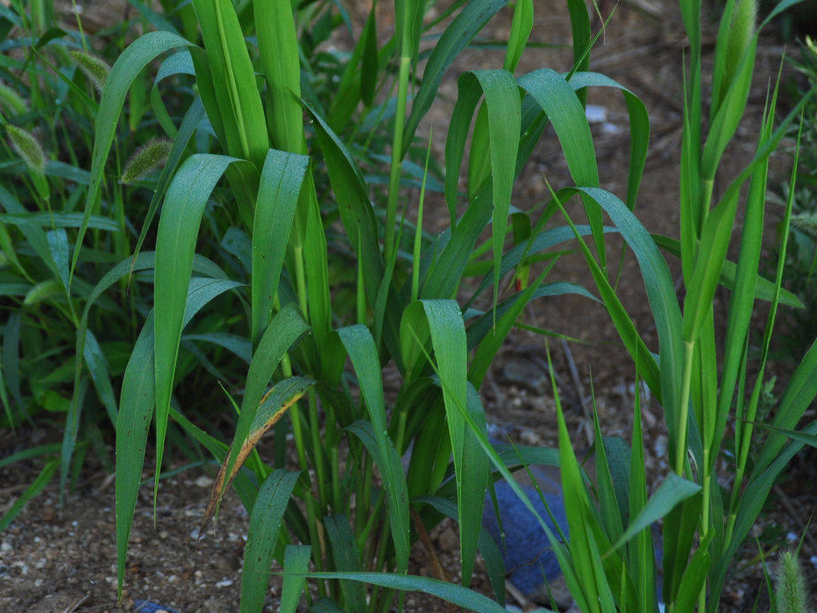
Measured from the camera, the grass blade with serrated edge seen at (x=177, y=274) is 28.8 inches away.
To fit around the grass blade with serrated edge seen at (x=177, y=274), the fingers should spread 0.8 inches.
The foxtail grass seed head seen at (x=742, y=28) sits 27.6 inches from the camera.
